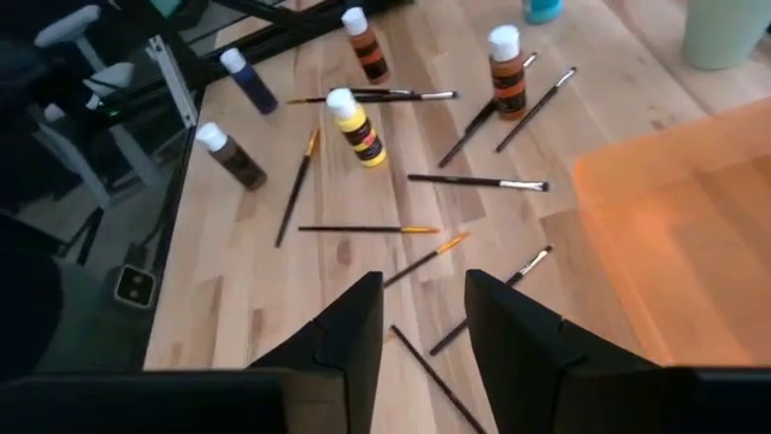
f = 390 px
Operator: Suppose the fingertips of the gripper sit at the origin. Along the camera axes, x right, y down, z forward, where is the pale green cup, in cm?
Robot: (28.4, -19.0, 23.6)
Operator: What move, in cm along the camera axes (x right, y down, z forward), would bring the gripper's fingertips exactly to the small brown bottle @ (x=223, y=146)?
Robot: (-20.8, -10.1, 34.6)
